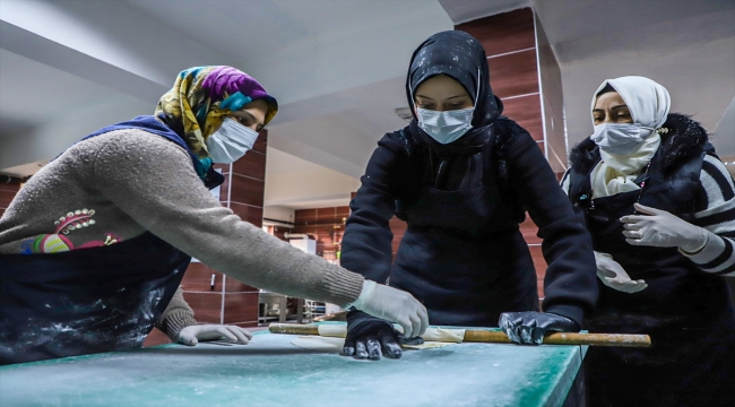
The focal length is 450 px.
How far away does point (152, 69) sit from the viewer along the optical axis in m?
3.85

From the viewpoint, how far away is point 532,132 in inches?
115

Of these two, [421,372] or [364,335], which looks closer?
[421,372]

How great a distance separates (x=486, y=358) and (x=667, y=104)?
53.3 inches

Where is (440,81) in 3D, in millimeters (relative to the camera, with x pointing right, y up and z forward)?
(205, 341, 1255)

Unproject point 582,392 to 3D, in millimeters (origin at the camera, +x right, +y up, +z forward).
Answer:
(563, -495, 1169)

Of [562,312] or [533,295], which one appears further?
[533,295]

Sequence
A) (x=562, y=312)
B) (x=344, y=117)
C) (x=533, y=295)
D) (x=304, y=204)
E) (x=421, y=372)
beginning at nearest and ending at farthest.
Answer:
(x=421, y=372)
(x=562, y=312)
(x=533, y=295)
(x=344, y=117)
(x=304, y=204)

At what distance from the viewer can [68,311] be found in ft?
3.07

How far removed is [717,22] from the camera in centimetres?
334

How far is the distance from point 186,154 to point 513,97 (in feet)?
8.28

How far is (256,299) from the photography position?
5141 mm

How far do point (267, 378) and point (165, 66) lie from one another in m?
3.97

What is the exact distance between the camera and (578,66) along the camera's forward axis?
405 centimetres

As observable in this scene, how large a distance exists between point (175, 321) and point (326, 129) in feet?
17.5

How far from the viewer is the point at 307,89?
4.26 metres

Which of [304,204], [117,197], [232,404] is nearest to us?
[232,404]

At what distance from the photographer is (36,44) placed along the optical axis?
3.19 metres

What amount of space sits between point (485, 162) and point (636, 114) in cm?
65

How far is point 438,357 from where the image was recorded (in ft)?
2.82

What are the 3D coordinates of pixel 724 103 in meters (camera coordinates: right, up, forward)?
(3.94, 1.10, 4.94)

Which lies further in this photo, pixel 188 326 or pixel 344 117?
pixel 344 117

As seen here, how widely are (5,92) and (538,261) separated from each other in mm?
5965
